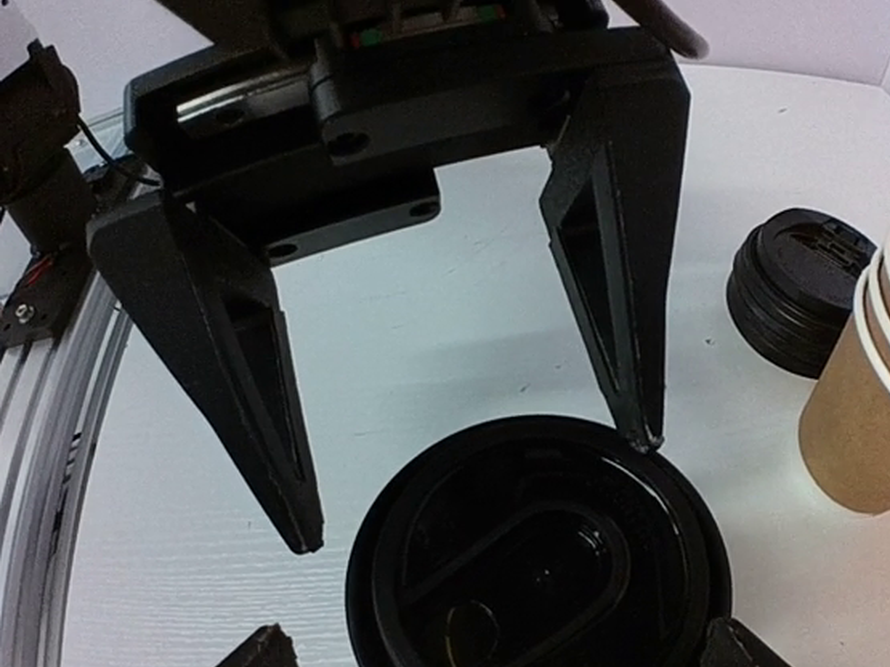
### If you slide a card upward over the picture from the bottom, which of the brown paper cup at x=868, y=452 or the black lid at x=799, y=263 disappears sooner?
the brown paper cup

### If this photo were flipped left-to-right, on which side would the brown paper cup at x=868, y=452 appear, right or left?
left

